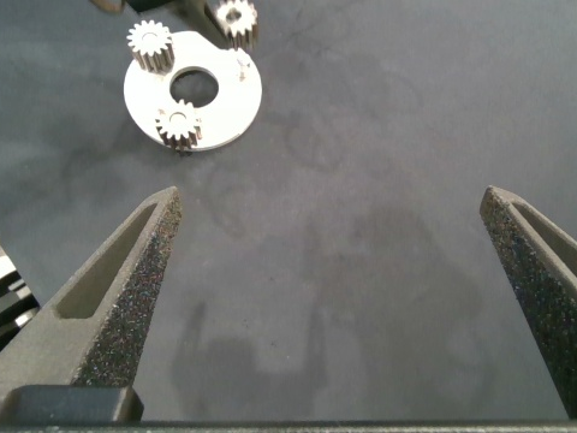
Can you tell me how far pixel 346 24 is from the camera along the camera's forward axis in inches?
18.00

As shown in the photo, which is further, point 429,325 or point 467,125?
point 467,125

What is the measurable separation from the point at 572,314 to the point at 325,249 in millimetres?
300

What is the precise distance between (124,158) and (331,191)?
207 millimetres

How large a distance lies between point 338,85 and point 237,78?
0.364ft

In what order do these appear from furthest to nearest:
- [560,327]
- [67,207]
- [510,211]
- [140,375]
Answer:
[67,207] → [140,375] → [510,211] → [560,327]

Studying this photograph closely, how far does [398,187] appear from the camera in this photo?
40.5 centimetres

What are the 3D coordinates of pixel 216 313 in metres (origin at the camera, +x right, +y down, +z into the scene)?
(-0.064, 0.087, 0.353)

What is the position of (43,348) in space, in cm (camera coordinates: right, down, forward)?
(-4.5, 2.4, 7.2)

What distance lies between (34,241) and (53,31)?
8.95 inches

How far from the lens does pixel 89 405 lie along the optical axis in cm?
6.3

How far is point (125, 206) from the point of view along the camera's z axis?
37.1cm

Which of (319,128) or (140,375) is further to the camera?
(319,128)

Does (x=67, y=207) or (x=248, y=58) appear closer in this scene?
(x=67, y=207)

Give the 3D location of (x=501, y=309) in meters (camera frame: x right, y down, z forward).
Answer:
(0.212, 0.092, 0.381)

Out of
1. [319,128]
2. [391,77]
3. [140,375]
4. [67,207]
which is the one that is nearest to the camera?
[140,375]

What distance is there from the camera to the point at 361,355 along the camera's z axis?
0.35 metres

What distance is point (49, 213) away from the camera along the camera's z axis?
1.187ft

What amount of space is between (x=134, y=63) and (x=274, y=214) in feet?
0.70

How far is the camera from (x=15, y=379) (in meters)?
0.07

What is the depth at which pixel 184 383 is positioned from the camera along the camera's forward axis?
13.16 inches

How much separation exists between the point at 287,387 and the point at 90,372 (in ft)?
0.98

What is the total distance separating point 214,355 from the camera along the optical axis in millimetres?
343
